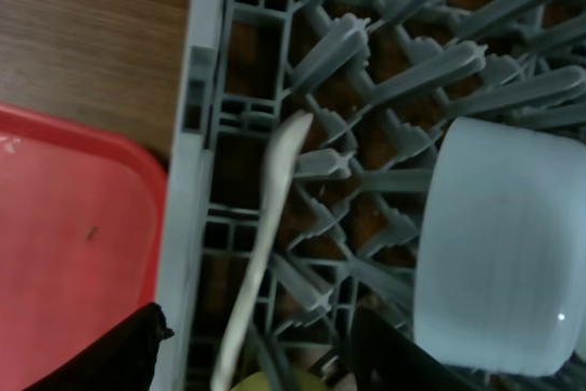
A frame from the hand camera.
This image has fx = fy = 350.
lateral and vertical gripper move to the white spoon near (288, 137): 14 mm right / 31 mm up
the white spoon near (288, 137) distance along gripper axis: 75 mm
